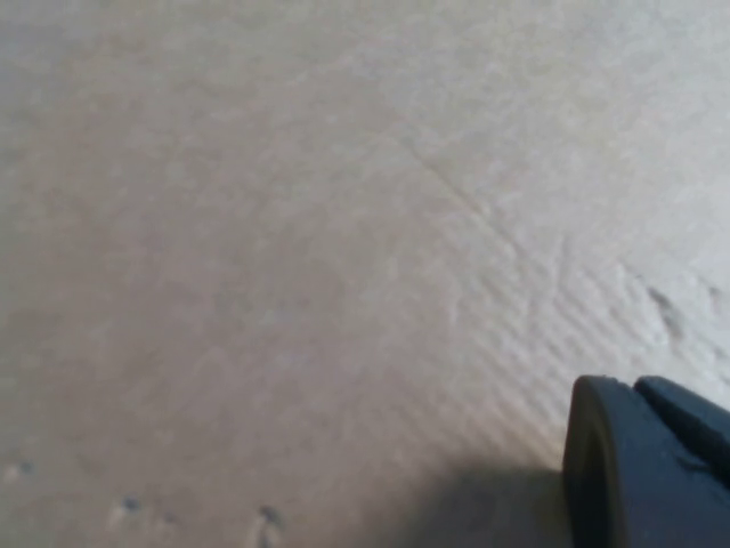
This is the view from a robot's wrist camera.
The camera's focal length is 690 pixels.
- the spot at pixel 554,209 range from camera: 0.14 meters.
- depth at the spot at pixel 445,526: 0.10 meters.
- measured distance the spot at pixel 316,380 to the spot at pixel 394,246: 0.03 meters.
